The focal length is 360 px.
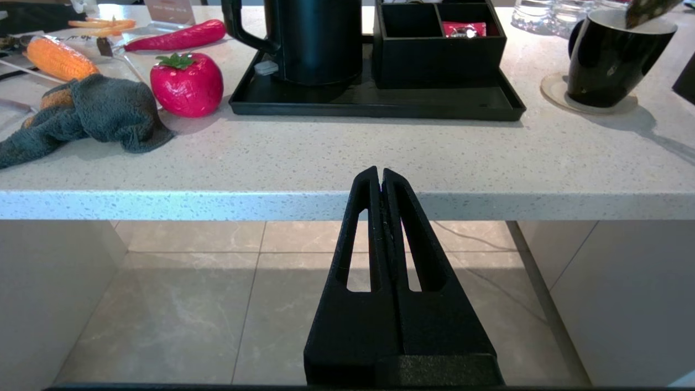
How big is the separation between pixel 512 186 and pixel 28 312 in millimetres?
1325

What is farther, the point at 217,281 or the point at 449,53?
the point at 217,281

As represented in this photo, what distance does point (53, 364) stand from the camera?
3.671 ft

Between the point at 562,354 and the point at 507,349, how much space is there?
0.169m

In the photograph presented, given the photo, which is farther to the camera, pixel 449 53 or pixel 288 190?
pixel 449 53

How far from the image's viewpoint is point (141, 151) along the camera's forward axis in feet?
1.258

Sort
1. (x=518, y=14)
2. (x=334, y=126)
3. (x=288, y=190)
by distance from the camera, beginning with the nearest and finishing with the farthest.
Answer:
(x=288, y=190), (x=334, y=126), (x=518, y=14)

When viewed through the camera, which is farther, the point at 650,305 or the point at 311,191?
the point at 650,305

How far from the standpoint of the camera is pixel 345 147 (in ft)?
1.310

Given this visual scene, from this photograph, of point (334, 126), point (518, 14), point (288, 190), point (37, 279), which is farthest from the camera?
point (37, 279)

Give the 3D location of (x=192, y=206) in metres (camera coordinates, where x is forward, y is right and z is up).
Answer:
(0.351, -0.151, -0.011)

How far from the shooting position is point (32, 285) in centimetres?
104.3

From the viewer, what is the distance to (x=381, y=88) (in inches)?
20.03

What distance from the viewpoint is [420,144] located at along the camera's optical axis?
0.408 meters

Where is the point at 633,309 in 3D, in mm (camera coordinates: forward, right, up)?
(839, 674, -270)

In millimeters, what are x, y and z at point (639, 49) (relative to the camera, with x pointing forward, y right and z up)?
(405, 329, 164)

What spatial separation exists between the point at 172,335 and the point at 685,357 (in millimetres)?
1372

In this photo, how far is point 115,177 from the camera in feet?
1.171

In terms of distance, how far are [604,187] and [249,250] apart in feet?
4.294

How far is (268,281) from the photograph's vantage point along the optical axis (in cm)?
136.1

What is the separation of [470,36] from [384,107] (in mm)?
203

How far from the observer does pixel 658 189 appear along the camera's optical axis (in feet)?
1.153

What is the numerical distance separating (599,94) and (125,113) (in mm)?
557
